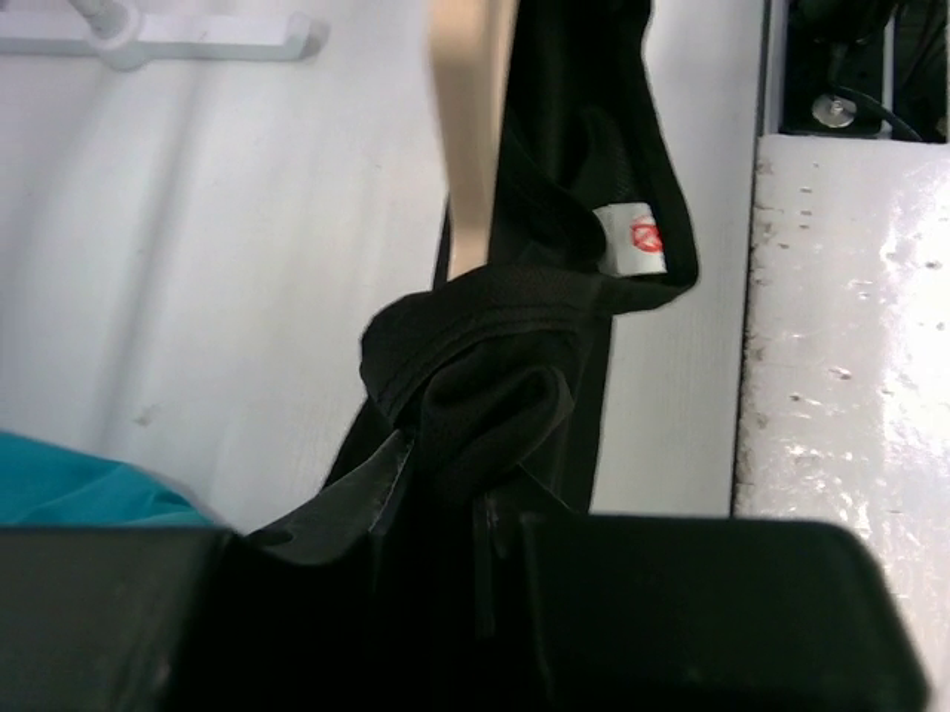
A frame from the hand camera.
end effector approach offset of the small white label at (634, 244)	7.8 cm
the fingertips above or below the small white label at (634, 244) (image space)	Below
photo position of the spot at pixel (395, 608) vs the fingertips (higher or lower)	Lower
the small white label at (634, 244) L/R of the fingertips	Right
